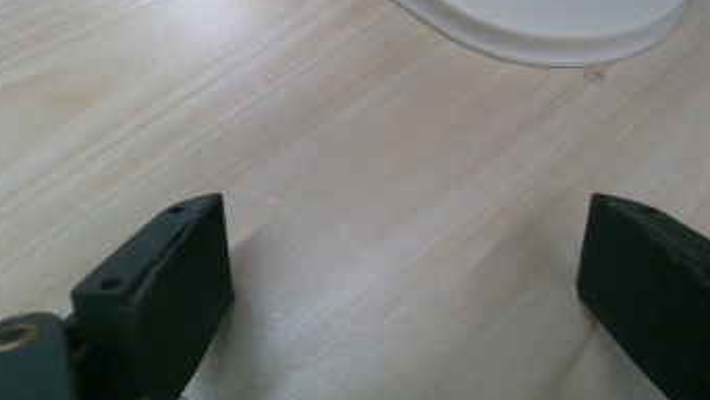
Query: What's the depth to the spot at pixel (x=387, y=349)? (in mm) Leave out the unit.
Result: 102
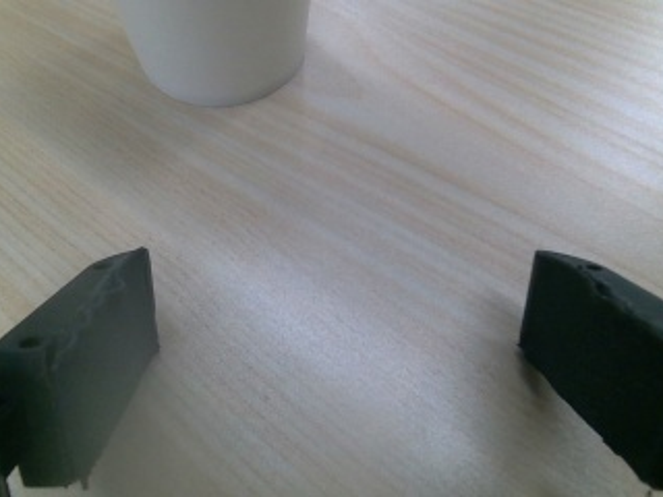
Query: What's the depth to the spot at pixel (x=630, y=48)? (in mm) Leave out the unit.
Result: 166
